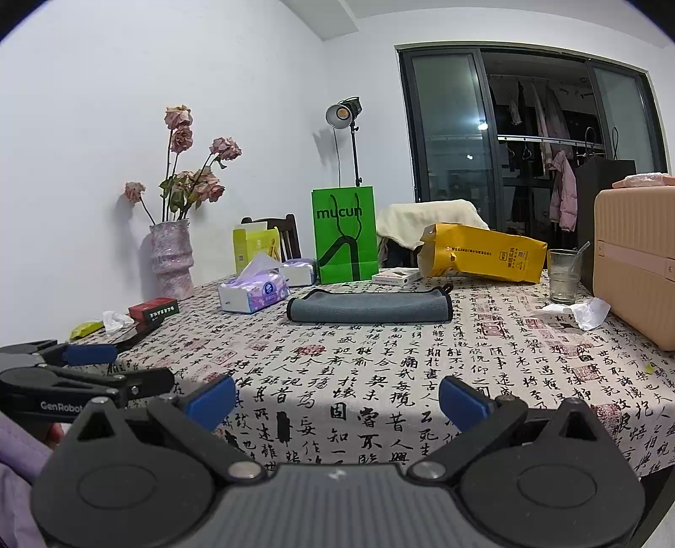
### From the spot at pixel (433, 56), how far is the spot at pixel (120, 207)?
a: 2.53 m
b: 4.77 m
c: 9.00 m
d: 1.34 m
a

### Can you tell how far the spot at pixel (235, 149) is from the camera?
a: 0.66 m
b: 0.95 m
b

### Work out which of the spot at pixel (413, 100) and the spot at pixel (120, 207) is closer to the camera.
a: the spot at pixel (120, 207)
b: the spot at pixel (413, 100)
a

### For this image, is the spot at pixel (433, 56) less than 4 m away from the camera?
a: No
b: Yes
b

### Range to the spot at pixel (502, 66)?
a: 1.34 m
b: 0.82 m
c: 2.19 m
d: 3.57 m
c

